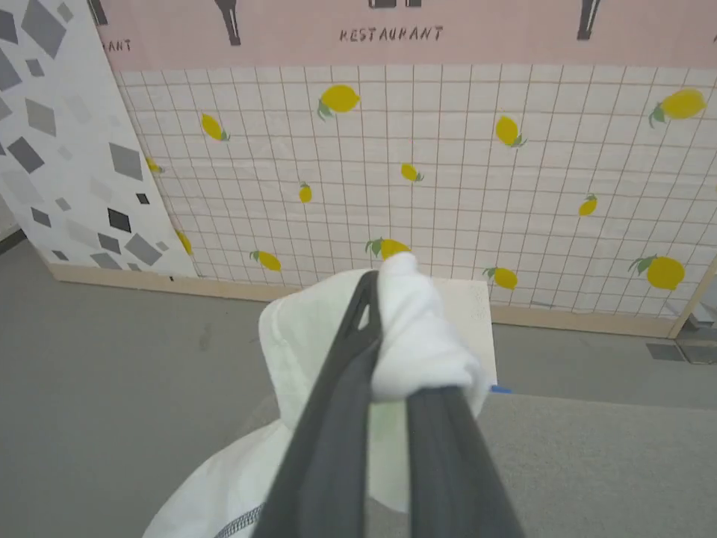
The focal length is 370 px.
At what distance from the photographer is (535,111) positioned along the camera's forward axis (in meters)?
0.622

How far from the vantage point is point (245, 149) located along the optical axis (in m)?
0.782

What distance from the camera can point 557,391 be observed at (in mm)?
801

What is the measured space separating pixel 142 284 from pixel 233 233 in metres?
0.429

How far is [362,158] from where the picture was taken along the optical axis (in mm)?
740

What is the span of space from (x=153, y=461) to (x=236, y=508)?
598 mm

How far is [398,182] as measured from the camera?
2.492 feet

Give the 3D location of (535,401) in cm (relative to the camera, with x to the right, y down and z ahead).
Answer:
(19.4, 14.6, 40.0)

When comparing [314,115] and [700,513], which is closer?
[700,513]

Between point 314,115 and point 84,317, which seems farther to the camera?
point 84,317

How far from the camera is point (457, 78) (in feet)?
2.016

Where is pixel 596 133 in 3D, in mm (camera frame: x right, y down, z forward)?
(423, -242, 623)

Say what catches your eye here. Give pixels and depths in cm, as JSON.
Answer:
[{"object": "gridded backdrop", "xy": [463, 187], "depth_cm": 73.7}]

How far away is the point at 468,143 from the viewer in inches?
26.76

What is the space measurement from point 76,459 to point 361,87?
93.1 centimetres

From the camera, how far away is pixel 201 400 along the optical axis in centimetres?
84.3

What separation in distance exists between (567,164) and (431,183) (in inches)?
10.15

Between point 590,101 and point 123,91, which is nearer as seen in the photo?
point 590,101
